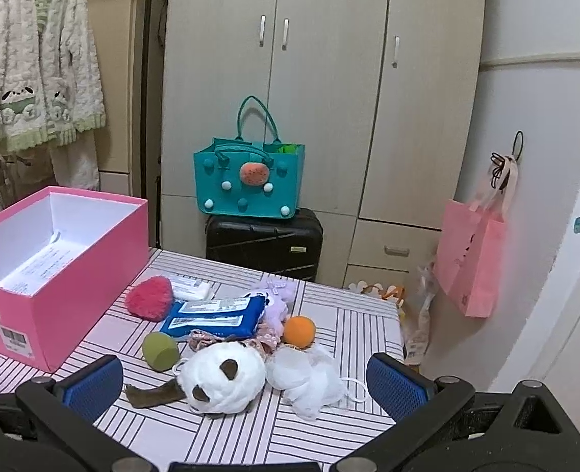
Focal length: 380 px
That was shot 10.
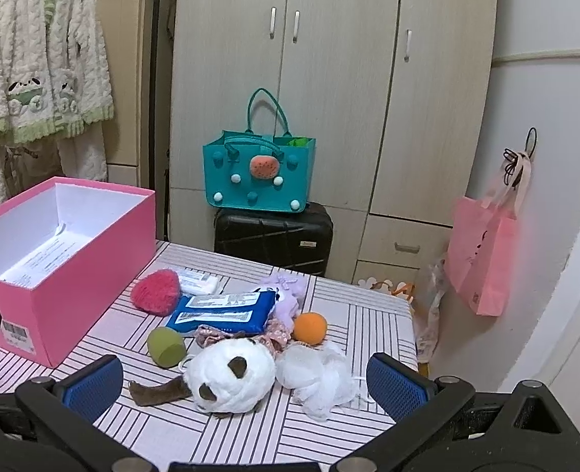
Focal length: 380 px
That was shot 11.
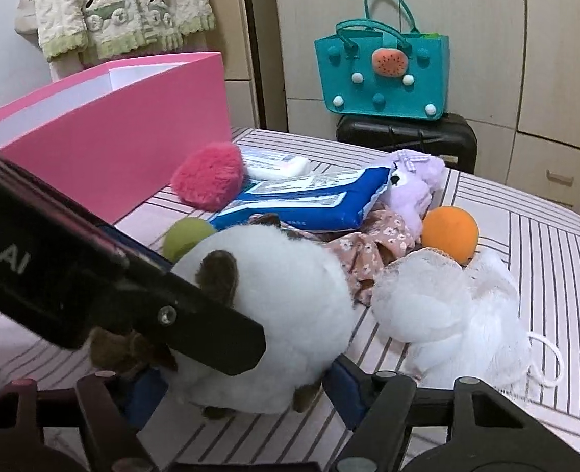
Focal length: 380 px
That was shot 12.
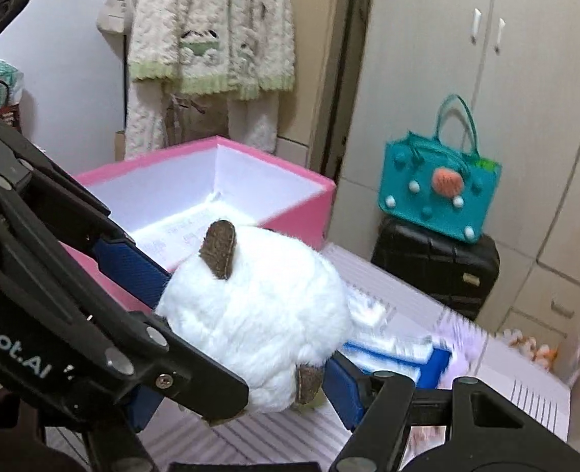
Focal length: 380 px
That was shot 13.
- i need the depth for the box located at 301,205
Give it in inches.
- 15.6 in from the camera.
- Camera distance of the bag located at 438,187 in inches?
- Roughly 34.1 in from the viewpoint.
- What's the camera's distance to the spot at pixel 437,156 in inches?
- 33.9 in from the camera.
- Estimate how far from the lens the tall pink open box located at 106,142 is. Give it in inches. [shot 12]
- It's roughly 10.6 in from the lens.
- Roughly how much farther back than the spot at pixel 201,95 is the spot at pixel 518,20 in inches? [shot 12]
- Around 14.5 in, I think.
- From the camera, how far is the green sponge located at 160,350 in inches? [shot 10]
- Somewhere near 14.7 in.
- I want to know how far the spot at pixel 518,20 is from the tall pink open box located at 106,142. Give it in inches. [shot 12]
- Roughly 39.3 in in a straight line.
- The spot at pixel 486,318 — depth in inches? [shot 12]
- Looks like 6.0 in.
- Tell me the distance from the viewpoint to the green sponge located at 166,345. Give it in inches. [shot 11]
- It's about 14.3 in away.
